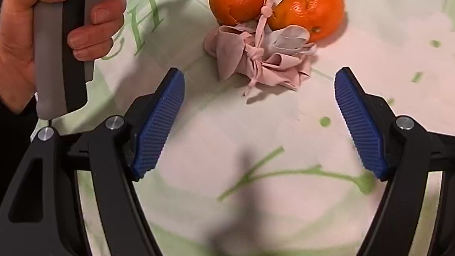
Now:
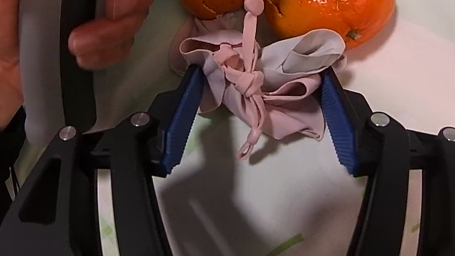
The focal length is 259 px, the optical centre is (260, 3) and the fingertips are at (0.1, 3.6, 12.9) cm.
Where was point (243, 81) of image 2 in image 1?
[251, 52]
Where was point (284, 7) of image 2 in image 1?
[277, 13]
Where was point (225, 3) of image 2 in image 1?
[242, 15]
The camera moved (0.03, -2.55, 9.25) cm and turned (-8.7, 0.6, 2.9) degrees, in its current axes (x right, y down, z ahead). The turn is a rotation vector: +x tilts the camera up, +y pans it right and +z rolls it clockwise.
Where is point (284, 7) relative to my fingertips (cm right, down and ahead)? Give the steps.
In image 1: (277, 13)
Lens distortion: small
With the camera's turn undone = (277, 13) rotated by (8.7, -0.6, -2.9) degrees = (274, -27)
Parallax in y = -27 - 7 = -34 px
Pixels from centre = -27 - 3 = -30 px
Depth = (focal length * move down - pixels from centre * move ahead) / parallax = (259 * (-2.55) - (-30) * 9.25) / (-34) = (-660.45 - (-277.5)) / (-34) = -382.95 / (-34) = 11.3 cm
Right of the camera = (x - centre x) * depth / focal length = (284 - 260) * 11.3 / 259 = 1.0 cm
Down from the camera = (y - centre y) * depth / focal length = (7 - 3) * 11.3 / 259 = 0.2 cm
Offset = (right, down, depth) - fingertips = (1.0, 0.2, 11.3) - (0.1, 3.6, 12.9) = (0.9, -3.4, -1.6) cm
Between the fingers? no
